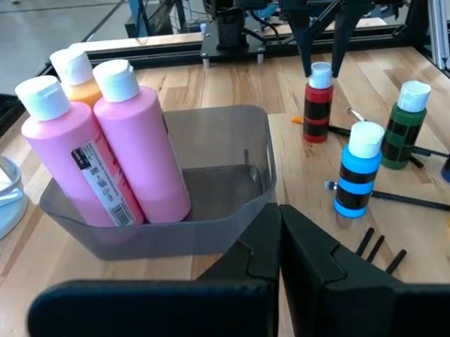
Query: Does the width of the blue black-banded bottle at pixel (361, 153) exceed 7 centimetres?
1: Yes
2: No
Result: 2
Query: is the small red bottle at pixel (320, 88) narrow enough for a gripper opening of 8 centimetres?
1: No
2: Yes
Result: 2
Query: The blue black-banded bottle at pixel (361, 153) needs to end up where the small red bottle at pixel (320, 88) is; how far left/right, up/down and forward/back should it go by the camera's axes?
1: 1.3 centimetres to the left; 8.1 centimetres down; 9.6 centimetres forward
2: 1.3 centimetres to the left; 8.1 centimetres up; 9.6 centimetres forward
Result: 2
